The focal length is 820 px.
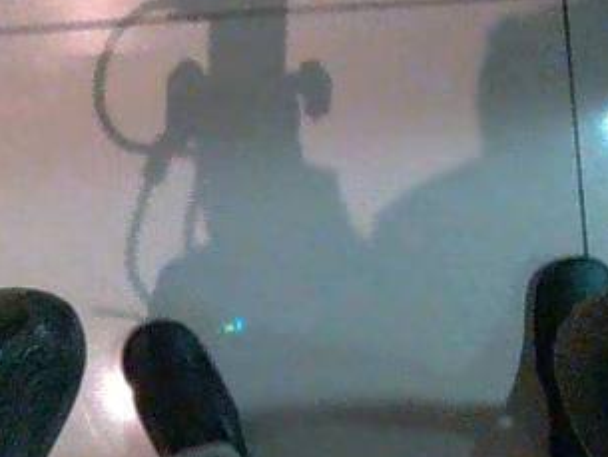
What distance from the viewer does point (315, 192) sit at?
2.068 ft

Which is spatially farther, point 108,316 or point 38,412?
point 108,316

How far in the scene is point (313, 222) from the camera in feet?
2.068

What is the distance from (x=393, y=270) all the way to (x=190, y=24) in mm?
245

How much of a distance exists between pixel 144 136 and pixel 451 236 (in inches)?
9.88

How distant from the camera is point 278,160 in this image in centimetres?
62.6

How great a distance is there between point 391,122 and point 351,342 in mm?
174

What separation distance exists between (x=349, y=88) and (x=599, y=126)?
20.4 cm

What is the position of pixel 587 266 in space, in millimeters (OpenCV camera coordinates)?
(220, 30, 646)

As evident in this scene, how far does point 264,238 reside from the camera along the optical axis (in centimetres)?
62.5

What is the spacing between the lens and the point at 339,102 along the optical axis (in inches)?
24.89

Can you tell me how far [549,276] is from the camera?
64.6 cm

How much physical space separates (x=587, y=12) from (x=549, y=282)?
21.7cm

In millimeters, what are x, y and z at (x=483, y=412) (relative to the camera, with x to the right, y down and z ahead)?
(142, 147, 651)

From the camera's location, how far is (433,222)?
644 mm

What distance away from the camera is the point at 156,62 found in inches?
24.03

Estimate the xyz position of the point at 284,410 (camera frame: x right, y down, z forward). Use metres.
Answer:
(-0.016, 0.142, 0.629)

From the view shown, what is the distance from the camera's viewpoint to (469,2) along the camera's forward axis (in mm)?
647

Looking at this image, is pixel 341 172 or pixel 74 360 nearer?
pixel 74 360

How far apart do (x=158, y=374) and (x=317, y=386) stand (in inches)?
4.97
